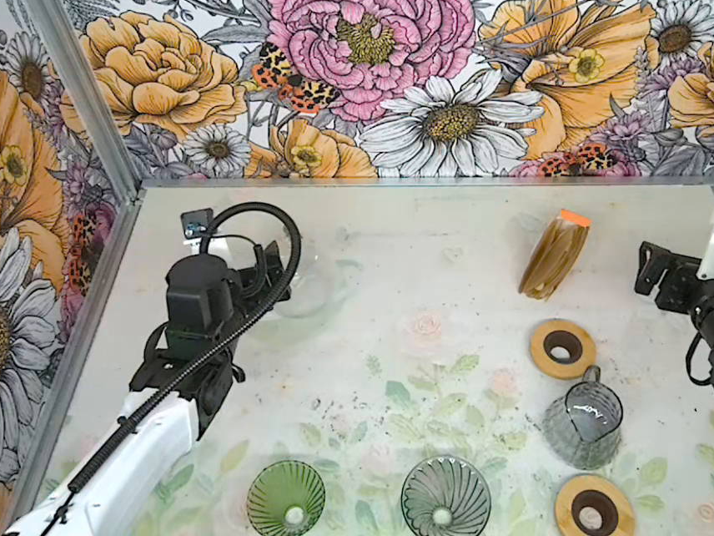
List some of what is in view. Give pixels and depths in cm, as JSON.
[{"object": "grey glass dripper", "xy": [446, 502], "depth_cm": 83.0}, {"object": "brown coffee filter stack", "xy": [556, 254], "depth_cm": 104.4}, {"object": "green glass dripper", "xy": [287, 498], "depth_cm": 81.8}]
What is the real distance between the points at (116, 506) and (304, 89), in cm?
80.4
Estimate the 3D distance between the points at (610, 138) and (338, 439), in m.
0.76
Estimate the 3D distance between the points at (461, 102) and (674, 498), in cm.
71.5
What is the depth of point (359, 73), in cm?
110.1
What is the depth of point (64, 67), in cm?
104.8
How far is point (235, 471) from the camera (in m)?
0.88
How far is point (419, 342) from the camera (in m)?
1.01
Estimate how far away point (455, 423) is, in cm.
93.1
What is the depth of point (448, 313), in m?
1.06
